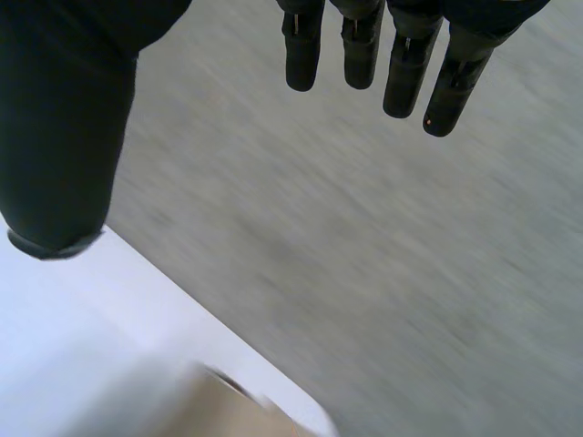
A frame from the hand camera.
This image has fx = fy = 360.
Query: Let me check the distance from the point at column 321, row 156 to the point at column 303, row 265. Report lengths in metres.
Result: Approximately 0.178m.
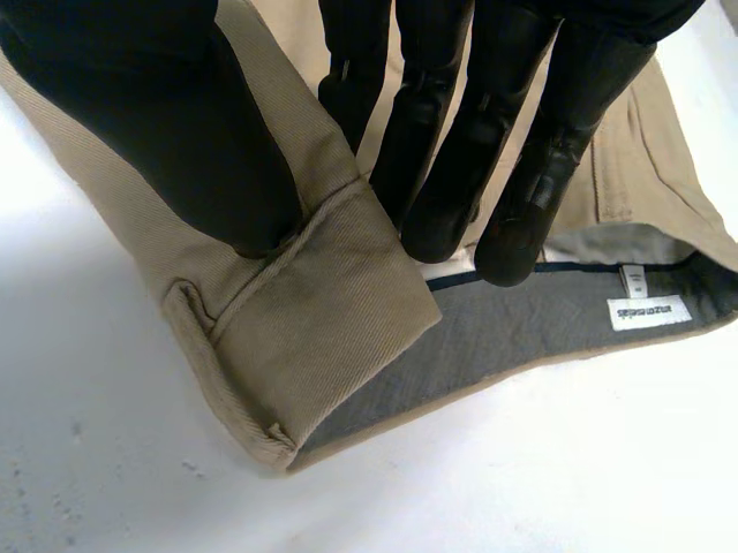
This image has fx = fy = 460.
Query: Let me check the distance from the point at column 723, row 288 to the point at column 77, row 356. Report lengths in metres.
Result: Approximately 0.341m.
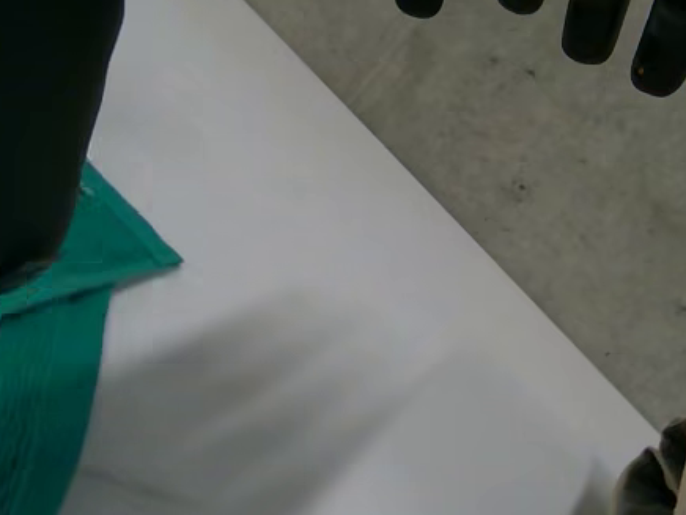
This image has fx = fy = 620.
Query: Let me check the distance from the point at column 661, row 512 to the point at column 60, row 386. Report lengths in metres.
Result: Approximately 0.279m.
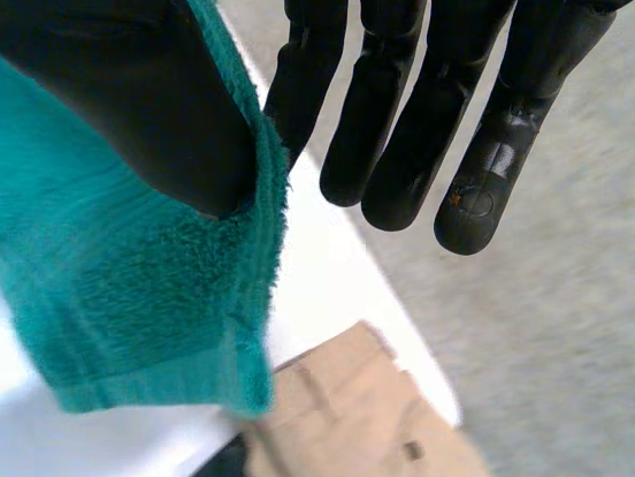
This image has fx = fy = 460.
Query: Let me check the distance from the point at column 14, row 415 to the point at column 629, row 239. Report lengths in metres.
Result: Approximately 0.670m.
